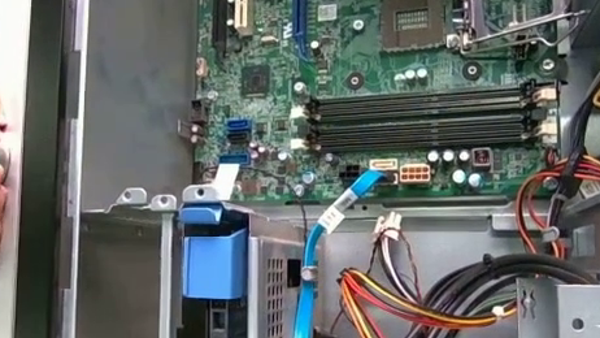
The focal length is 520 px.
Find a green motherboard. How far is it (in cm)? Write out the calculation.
Pixel: (329, 73)
Edge pixels: (199, 53), (553, 53)
Apparent size = 553 - 199 = 354 px
True size ≈ 24.1 cm
Distance = focal length * true size / apparent size = 520 * 24.1 / 354 = 35.4 cm
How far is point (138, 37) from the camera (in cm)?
32.0
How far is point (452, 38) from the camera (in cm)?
33.0
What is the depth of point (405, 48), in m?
0.338
